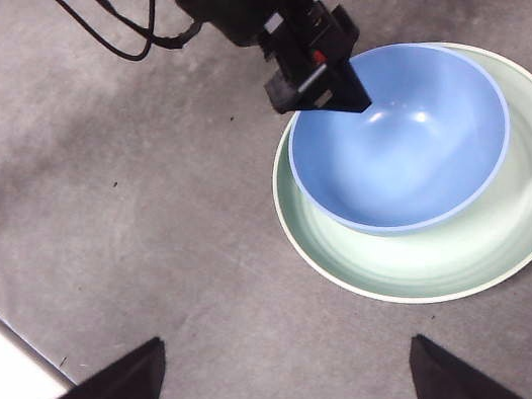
Input: Should the operator aim the camera further left or right to frame the plate located at (442, 258) in the middle?
Output: right
Input: Suppose another picture is butted against this photo's right edge. Is the plate located at (442, 258) nearer that shared border than the opposite edge?
Output: yes
